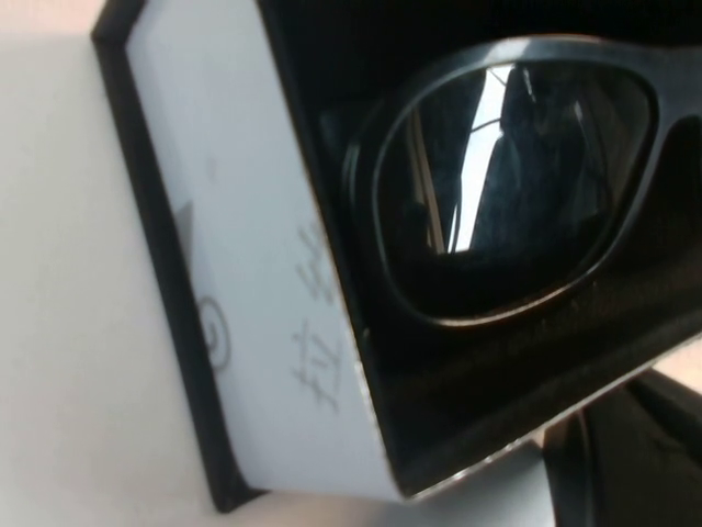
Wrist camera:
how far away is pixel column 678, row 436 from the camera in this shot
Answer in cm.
8.7 cm

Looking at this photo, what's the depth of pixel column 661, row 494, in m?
0.074 m

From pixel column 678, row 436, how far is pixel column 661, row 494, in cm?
1.6 cm

